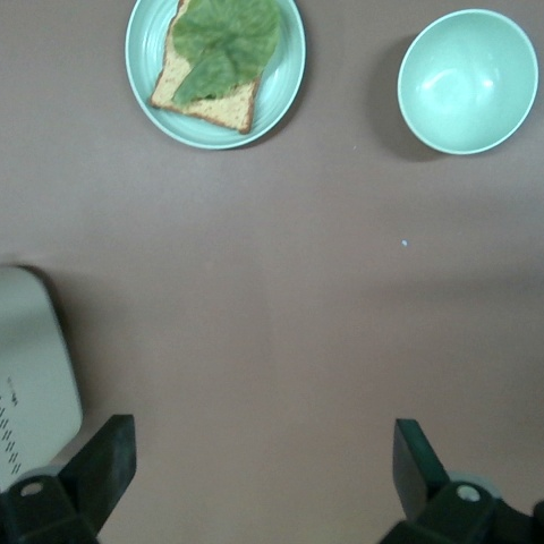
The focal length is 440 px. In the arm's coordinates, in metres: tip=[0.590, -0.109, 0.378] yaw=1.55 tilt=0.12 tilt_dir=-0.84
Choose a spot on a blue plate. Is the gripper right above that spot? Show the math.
Blue plate: at (272, 96)
Going straight down, the gripper lands at: (311, 275)
Error right in the image ≈ -0.039 m
Error up in the image ≈ 0.205 m
Image right, in the arm's axes = (cos(yaw), sin(yaw)) = (cos(1.55), sin(1.55)) = (0.021, 1.000)
Image up, in the arm's axes = (-sin(yaw), cos(yaw)) = (-1.000, 0.021)
Move = error right * image right + error up * image up = -0.039 * (0.021, 1.000) + 0.205 * (-1.000, 0.021) = (-0.206, -0.035) m
Goal = tip + move = (0.590, -0.109) + (-0.206, -0.035) = (0.384, -0.144) m
Distance to move = sqrt((-0.206)^2 + (-0.035)^2) = 0.209 m
Lined up (within 0.02 m)? 0.209 >= 0.02, so no
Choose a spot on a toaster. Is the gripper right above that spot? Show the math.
Toaster: at (2, 399)
Going straight down, the gripper lands at: (311, 275)
Error right in the image ≈ -0.319 m
Error up in the image ≈ -0.110 m
Image right, in the arm's axes = (cos(yaw), sin(yaw)) = (cos(1.55), sin(1.55)) = (0.021, 1.000)
Image up, in the arm's axes = (-sin(yaw), cos(yaw)) = (-1.000, 0.021)
Move = error right * image right + error up * image up = -0.319 * (0.021, 1.000) + (-0.110) * (-1.000, 0.021) = (0.103, -0.321) m
Goal = tip + move = (0.590, -0.109) + (0.103, -0.321) = (0.693, -0.430) m
Distance to move = sqrt(0.103^2 + (-0.321)^2) = 0.337 m
Lined up (within 0.02 m)? 0.337 >= 0.02, so no
